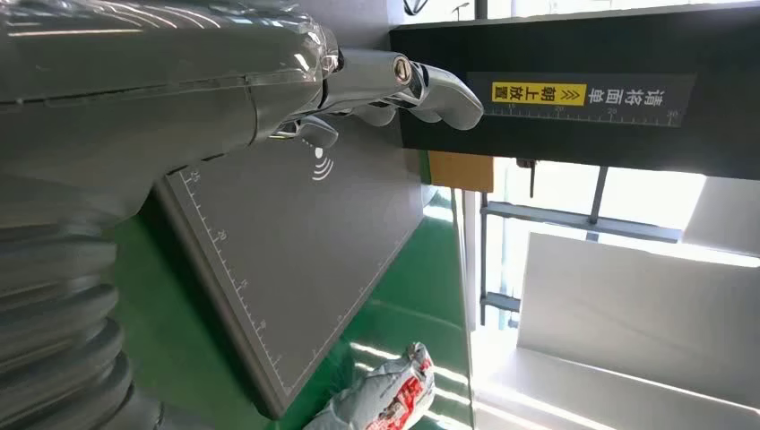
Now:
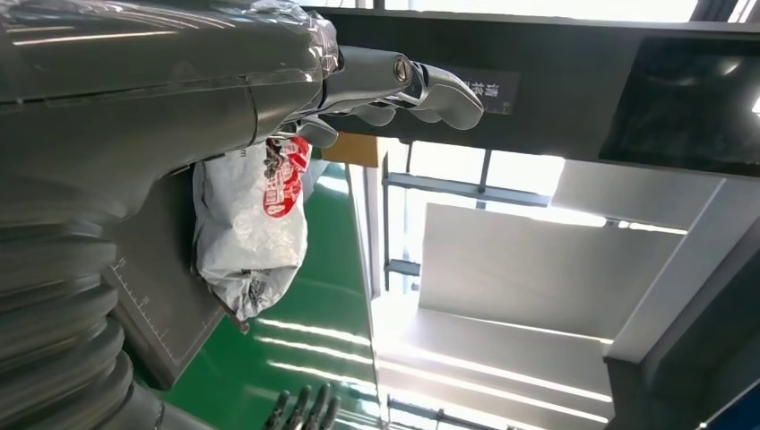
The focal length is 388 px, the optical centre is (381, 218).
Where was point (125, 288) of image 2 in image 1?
[245, 310]
